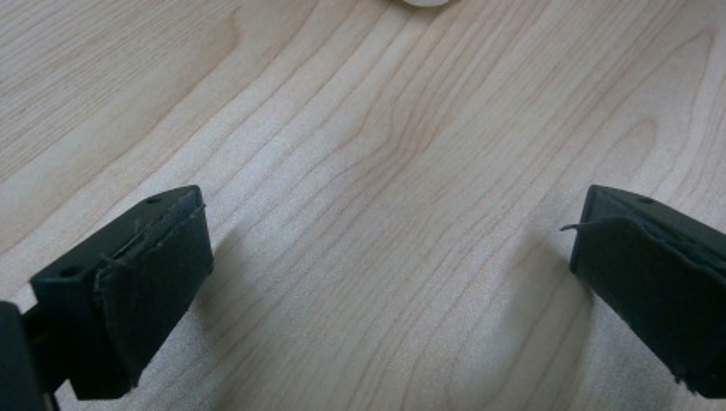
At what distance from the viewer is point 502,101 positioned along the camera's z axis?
118 millimetres

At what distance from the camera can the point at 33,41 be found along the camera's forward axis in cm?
12.7

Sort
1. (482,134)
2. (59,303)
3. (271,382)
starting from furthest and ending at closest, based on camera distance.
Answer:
(482,134) > (271,382) > (59,303)

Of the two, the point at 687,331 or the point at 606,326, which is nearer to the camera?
the point at 687,331

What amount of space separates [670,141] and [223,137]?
0.447 feet

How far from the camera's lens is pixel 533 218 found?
10.4 cm

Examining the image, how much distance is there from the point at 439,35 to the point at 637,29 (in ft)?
0.228

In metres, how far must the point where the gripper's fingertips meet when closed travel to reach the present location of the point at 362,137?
0.025

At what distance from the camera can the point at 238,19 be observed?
5.13 inches

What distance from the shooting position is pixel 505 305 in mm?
95

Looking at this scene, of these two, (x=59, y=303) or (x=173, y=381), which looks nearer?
(x=59, y=303)

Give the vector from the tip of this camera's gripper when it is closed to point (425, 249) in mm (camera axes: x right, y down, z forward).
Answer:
(7, 10, -11)

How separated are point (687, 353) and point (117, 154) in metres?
0.142

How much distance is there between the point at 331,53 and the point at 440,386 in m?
0.105

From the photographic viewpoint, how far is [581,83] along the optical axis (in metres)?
0.121

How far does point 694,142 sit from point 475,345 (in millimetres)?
93

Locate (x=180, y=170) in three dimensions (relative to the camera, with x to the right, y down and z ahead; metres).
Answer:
(-0.054, -0.010, 0.109)

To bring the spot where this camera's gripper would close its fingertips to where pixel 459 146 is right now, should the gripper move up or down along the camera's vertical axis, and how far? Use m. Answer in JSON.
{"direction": "up", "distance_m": 0.020}

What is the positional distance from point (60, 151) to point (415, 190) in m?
0.107

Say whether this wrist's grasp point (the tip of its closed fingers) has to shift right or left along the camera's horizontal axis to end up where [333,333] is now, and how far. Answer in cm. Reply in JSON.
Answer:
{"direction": "left", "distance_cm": 1.7}

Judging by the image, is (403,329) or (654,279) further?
(403,329)

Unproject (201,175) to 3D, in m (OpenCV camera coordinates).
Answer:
(-0.047, -0.009, 0.109)

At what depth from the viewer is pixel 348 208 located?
10.5 centimetres

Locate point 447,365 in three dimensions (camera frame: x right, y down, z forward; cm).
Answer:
(2.0, 3.9, 9.0)

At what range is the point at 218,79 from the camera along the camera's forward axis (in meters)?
0.121

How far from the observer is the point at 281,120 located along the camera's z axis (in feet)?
0.378

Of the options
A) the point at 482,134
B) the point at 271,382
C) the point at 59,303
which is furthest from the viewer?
the point at 482,134
